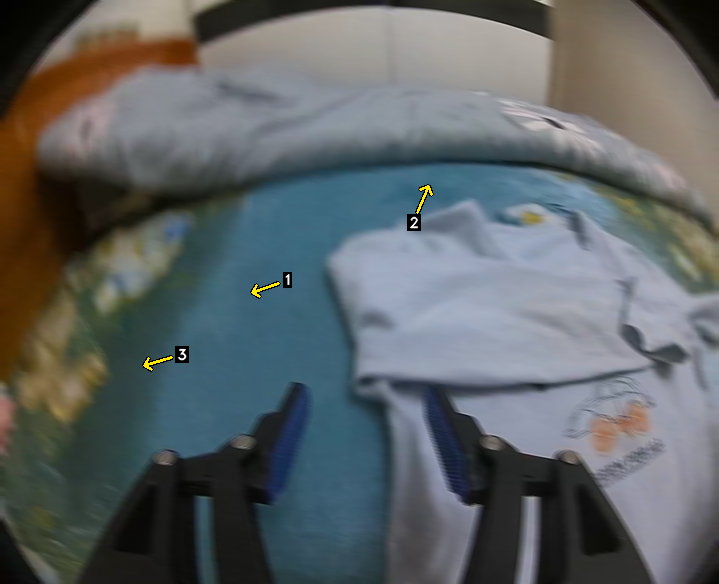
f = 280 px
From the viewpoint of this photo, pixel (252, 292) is 214 millimeters away.
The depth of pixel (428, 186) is 315 millimeters.
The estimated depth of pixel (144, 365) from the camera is 172 millimeters.
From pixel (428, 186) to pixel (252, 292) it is 248 millimeters.
